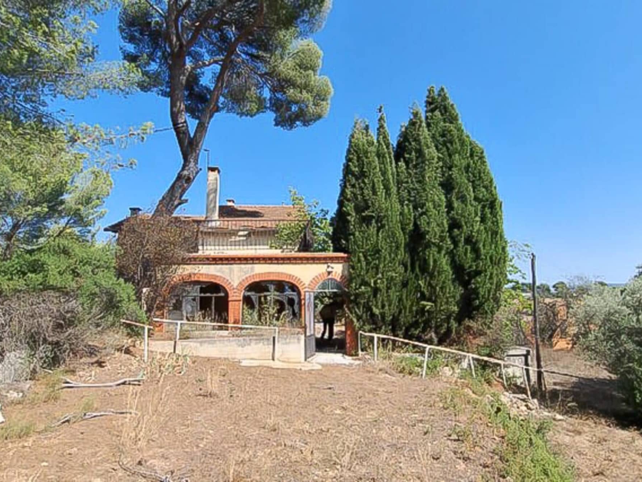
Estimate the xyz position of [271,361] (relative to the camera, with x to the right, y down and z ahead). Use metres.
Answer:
(-1.43, 3.46, 13.00)

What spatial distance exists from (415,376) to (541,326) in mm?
16780

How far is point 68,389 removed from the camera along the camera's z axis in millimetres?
7982

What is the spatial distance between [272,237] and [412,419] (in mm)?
14072

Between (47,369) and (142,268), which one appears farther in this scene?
(142,268)

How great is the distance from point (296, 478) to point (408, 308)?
11.0m

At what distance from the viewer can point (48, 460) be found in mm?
4883

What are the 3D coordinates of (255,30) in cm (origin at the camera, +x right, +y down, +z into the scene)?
(-259, -844, 1807)

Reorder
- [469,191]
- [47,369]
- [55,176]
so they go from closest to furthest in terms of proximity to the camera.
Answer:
1. [47,369]
2. [55,176]
3. [469,191]

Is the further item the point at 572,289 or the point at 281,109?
the point at 572,289

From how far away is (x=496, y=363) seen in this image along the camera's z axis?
1448cm

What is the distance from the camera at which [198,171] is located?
60.0 feet

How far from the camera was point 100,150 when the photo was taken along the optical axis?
847cm

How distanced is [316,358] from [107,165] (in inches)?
348

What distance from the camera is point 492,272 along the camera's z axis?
15699mm

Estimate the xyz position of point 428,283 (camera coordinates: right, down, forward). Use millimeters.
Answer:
(3698, 1451, 15250)

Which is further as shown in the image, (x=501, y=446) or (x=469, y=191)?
(x=469, y=191)

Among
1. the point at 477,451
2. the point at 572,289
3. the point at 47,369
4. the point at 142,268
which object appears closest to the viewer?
the point at 477,451

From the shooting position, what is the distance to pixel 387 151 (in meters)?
16.4

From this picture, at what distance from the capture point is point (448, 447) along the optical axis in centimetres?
601

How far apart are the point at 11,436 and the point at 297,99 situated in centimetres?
1616

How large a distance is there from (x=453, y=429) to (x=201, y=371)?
574 centimetres

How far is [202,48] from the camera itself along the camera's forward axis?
19624 mm
